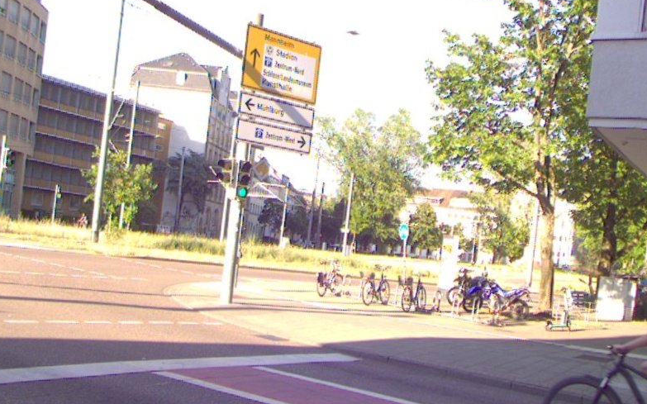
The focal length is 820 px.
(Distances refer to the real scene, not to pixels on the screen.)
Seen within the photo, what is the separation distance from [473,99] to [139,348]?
2030 cm

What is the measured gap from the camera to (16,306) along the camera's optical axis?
40.5 ft

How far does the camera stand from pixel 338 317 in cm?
1850

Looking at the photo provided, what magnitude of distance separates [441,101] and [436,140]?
7.89 ft

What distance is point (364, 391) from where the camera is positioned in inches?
374

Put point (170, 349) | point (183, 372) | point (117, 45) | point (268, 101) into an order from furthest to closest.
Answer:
point (117, 45) → point (268, 101) → point (170, 349) → point (183, 372)

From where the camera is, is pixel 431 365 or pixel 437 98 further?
pixel 437 98

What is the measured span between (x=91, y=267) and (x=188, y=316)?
929 centimetres

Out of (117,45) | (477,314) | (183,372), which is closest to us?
(183,372)

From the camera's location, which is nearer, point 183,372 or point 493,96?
point 183,372

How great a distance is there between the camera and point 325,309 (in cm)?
2089

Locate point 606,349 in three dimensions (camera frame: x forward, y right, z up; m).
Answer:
(19.25, 6.71, -3.35)

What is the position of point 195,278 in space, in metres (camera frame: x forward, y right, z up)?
(25.73, -4.07, -2.34)

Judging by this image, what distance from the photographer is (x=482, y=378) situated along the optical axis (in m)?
11.9

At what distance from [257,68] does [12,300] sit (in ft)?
24.1

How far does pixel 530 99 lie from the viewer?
26521 millimetres

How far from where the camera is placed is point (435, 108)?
27890mm

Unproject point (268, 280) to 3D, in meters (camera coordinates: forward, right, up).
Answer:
(29.56, -2.03, -2.78)

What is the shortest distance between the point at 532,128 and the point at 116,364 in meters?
19.1

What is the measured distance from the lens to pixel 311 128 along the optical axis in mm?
18909

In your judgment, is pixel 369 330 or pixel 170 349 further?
pixel 369 330

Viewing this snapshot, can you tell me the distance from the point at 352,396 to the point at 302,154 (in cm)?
1039

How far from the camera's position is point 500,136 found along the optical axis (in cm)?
2871
